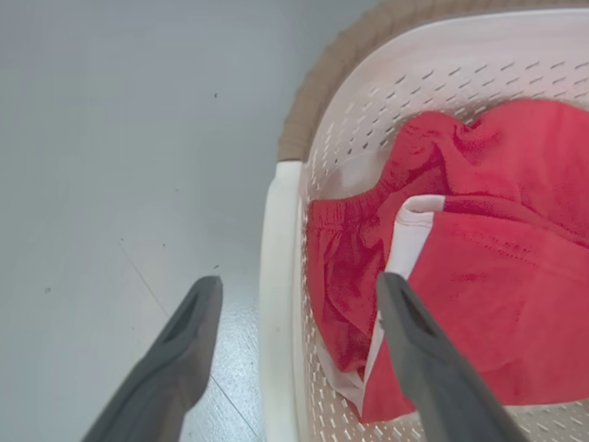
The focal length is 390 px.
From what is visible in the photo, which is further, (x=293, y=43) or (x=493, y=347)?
(x=293, y=43)

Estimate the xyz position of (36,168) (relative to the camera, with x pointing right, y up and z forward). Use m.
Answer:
(-0.189, 0.038, 0.292)

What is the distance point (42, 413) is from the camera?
0.917ft

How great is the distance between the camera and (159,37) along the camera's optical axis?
29.7cm

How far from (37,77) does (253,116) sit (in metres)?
0.161

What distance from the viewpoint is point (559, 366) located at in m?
0.198

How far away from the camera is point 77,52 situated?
0.297 m

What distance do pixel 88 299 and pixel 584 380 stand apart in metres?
0.325

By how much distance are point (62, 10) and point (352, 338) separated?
1.019 ft

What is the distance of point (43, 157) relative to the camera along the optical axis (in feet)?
0.960

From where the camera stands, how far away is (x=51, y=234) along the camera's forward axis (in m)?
0.286

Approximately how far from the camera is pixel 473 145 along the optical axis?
0.220m

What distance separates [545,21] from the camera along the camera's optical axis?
17.4cm

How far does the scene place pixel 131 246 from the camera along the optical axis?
28.5 centimetres

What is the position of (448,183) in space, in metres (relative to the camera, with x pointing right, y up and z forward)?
(0.086, 0.021, 0.219)

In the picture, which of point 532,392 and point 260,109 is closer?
point 532,392

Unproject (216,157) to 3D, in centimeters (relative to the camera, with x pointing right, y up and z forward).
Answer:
(-5.7, 4.6, 29.1)

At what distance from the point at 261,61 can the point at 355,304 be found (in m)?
0.189

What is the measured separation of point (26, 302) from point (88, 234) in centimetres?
6.8

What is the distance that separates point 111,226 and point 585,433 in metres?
0.352

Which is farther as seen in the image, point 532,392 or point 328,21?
point 328,21
